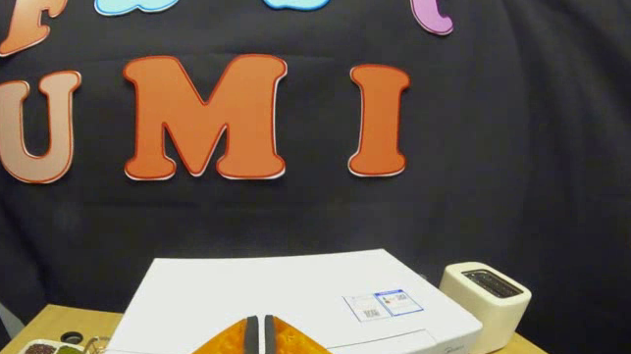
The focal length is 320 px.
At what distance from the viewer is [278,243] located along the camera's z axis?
737mm

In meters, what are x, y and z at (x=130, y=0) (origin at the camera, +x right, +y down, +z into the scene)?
(-0.429, -0.513, 0.562)

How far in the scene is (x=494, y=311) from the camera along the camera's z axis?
0.47 m

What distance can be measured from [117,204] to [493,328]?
87.6cm

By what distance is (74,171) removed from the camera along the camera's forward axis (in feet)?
1.94

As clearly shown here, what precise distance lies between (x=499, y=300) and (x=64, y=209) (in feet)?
3.35

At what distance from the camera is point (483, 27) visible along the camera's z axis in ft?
2.75

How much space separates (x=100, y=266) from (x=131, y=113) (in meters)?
0.47

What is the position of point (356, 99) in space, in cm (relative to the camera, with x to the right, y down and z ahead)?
(10.6, -21.5, 74.8)

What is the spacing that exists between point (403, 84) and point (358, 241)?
0.48 meters

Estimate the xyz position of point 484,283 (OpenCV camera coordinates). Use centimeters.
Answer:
(37.8, 25.2, 57.7)

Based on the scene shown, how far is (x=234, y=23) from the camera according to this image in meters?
0.64

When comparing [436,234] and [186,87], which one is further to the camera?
[436,234]

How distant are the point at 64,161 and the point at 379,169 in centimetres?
78.9

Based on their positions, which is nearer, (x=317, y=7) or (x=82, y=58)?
(x=82, y=58)

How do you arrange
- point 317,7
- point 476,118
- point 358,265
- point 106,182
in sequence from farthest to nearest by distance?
point 476,118, point 317,7, point 106,182, point 358,265

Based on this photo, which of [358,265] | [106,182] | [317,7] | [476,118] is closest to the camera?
[358,265]

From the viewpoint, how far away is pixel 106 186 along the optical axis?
616 millimetres

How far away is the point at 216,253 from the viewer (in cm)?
70.3

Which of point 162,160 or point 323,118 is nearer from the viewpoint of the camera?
point 162,160

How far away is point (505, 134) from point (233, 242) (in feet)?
2.96

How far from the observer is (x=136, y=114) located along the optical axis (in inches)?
23.72

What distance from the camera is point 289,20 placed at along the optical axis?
67.3cm
